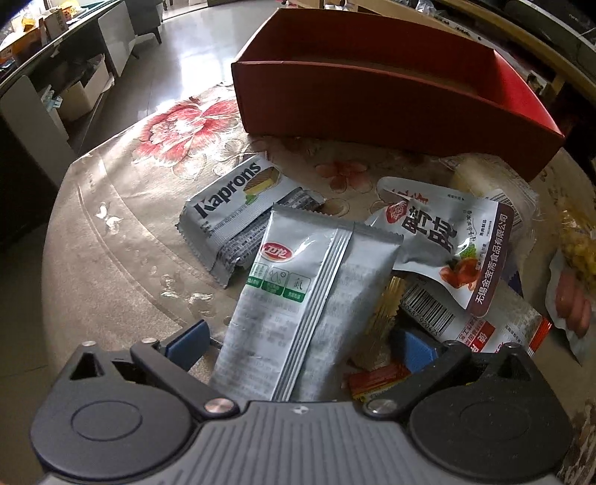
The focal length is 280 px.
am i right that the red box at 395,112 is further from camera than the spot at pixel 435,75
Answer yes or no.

No.

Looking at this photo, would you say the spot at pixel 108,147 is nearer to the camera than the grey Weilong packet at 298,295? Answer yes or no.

No.

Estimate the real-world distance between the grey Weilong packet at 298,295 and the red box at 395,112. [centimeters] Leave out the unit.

15.2

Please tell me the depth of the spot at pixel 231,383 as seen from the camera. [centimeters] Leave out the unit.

11.8

